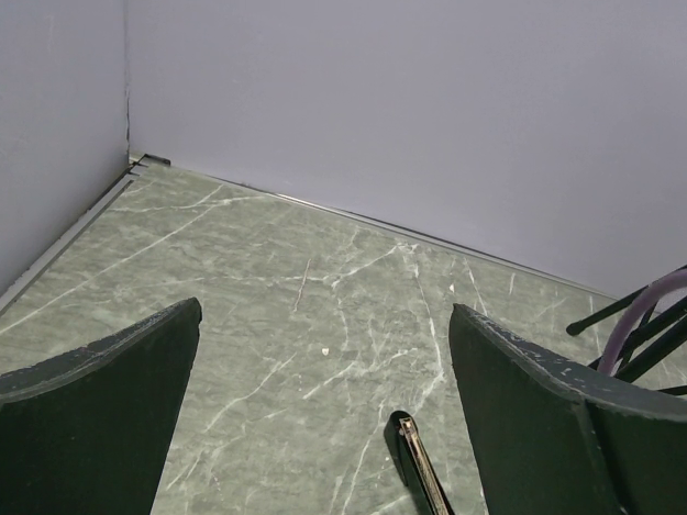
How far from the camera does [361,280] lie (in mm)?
612

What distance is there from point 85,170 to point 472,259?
60.4 centimetres

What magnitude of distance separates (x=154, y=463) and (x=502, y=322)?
59.4 cm

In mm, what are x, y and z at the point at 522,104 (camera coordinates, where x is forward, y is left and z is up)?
(607, -253, 216)

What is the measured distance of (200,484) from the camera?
35.7cm

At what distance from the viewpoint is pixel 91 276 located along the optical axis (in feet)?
1.586

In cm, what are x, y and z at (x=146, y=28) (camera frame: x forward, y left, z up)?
(58.3, 26.9, 31.4)

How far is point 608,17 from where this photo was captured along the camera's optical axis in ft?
1.751

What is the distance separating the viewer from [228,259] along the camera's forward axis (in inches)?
22.30

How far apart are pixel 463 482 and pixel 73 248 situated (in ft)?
1.664

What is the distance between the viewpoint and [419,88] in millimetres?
605

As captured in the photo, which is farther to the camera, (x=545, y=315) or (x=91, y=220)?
(x=545, y=315)

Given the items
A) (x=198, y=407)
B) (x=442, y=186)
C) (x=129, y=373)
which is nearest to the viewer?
(x=129, y=373)

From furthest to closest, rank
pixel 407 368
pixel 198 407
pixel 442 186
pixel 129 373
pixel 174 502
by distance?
pixel 442 186
pixel 407 368
pixel 198 407
pixel 174 502
pixel 129 373

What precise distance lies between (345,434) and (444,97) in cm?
46.5

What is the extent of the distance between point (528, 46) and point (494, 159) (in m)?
0.161

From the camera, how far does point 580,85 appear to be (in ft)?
1.917

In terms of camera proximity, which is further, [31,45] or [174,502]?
[31,45]

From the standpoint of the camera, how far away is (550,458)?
0.252 feet

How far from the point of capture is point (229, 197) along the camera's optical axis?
26.40 inches

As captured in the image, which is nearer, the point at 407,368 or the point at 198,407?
the point at 198,407

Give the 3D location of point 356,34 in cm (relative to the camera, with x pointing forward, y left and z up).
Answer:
(56.8, -1.7, 29.5)

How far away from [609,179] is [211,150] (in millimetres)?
626
